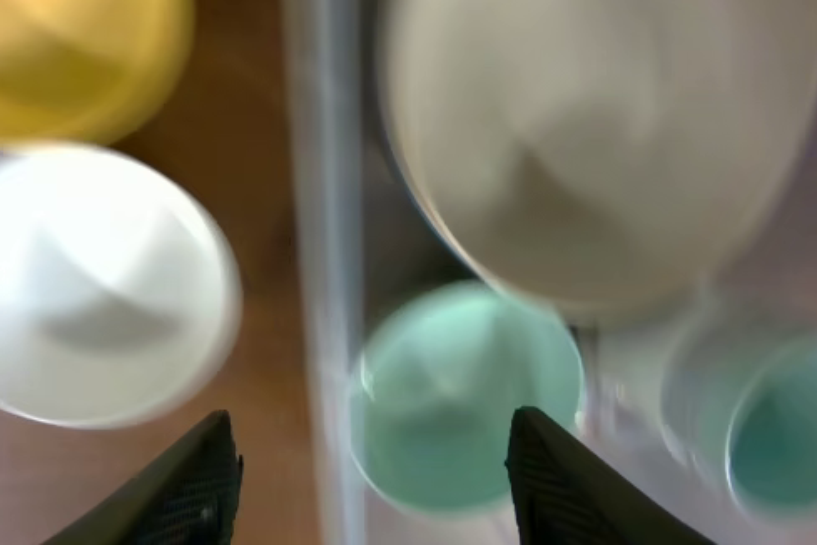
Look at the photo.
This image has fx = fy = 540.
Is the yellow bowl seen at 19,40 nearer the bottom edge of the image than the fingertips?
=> no
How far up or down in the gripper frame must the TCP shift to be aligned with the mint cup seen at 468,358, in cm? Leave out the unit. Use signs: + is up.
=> -12.2
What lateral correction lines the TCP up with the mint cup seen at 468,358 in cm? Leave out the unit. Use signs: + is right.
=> 5.1
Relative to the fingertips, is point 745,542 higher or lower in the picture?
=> lower
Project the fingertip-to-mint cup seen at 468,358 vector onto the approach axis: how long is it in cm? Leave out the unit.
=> 17.9
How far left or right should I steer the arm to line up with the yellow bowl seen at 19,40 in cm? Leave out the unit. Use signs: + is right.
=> -15.8
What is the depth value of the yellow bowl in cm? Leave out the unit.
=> 23.5
